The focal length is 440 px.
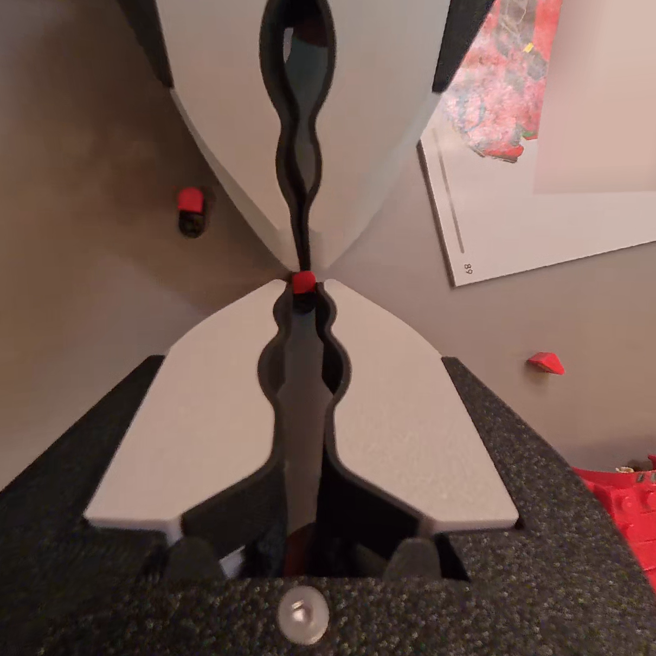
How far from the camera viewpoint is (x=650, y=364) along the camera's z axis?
0.16 m

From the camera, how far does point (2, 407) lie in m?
0.14

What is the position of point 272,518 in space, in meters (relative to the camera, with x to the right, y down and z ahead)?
(-0.010, 0.033, 0.077)

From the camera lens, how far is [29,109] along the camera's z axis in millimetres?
140

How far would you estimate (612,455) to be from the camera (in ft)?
0.53

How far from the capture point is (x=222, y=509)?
67 mm

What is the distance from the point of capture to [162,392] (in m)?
0.09

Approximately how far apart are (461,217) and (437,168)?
19mm

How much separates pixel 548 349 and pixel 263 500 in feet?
0.42

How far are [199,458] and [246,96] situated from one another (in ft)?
0.25

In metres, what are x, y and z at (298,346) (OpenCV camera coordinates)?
(-0.010, 0.006, 0.150)

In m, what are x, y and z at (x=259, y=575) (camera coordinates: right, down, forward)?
(-0.023, 0.083, 0.148)

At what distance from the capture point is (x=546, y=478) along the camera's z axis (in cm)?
7.3

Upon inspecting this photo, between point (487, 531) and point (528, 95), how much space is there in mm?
156

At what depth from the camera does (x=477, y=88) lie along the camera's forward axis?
6.19 inches

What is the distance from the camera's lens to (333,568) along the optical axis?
150 millimetres
